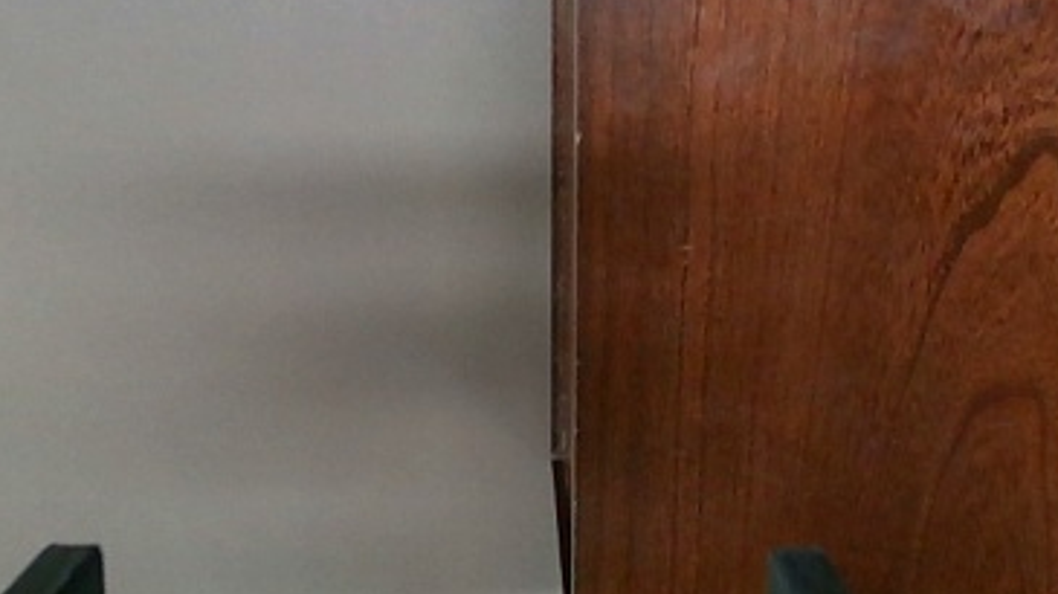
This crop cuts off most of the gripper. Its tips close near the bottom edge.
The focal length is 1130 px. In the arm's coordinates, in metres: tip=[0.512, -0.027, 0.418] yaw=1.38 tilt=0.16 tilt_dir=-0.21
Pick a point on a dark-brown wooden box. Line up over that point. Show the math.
Dark-brown wooden box: at (952, 76)
Spot straight below the gripper: (489, 78)
Gap right in the picture ≈ 0.157 m
Gap up in the picture ≈ 0.033 m
Picture right, in the arm's axes = (cos(yaw), sin(yaw)) = (cos(1.38), sin(1.38)) = (0.190, 0.982)
Picture up, in the arm's axes = (-sin(yaw), cos(yaw)) = (-0.982, 0.190)
Move = gap right · picture right + gap up · picture up = 0.157 · (0.190, 0.982) + 0.033 · (-0.982, 0.190) = (-0.003, 0.160) m
Target = tip + move = (0.512, -0.027) + (-0.003, 0.160) = (0.509, 0.133) m
Distance to move = √((-0.003)² + 0.160²) = 0.160 m
Lined up before moving (within 0.02 m)? 0.160 ≥ 0.02, so no
